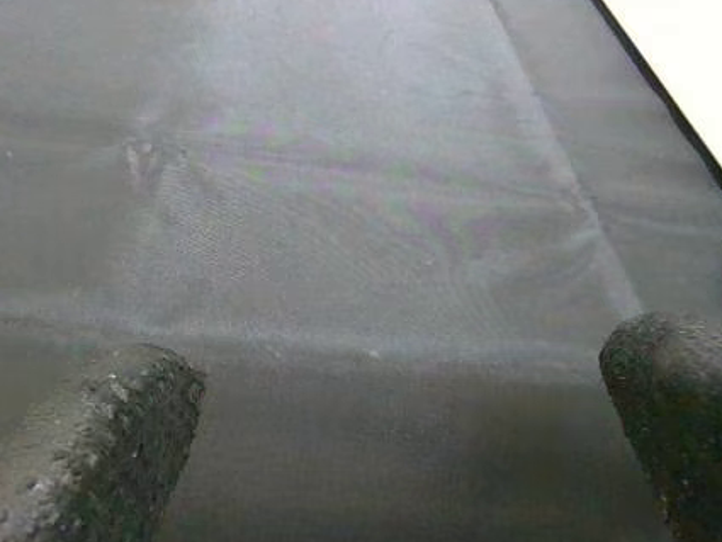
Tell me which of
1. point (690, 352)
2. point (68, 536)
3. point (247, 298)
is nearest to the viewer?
point (68, 536)

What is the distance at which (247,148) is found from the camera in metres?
0.225

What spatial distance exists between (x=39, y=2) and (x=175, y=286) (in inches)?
6.96

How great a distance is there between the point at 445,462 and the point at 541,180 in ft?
0.400

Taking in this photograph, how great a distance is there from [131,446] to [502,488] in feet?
0.336

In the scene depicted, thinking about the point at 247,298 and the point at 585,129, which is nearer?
the point at 247,298

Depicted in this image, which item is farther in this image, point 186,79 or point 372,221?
point 186,79

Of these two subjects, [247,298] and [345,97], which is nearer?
[247,298]

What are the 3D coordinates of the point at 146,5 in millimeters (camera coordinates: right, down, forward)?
(-91, -113, 297)

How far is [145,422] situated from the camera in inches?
3.03

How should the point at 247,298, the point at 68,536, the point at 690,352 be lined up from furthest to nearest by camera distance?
1. the point at 247,298
2. the point at 690,352
3. the point at 68,536

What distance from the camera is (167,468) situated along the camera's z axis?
0.084 metres

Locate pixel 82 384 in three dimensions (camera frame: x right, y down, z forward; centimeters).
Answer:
(-3.2, 1.3, 7.8)

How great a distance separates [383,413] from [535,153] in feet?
0.445

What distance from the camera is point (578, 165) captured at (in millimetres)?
253

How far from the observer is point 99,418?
7.1 centimetres

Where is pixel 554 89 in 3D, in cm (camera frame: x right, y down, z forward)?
(8.2, -7.7, 29.7)

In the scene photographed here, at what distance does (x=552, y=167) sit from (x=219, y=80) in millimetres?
125

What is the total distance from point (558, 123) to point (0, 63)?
206 millimetres

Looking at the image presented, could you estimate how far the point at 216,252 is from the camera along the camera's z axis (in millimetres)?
186

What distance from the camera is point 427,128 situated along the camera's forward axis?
0.254m

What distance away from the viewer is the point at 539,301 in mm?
192

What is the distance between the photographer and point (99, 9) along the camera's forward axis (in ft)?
0.941
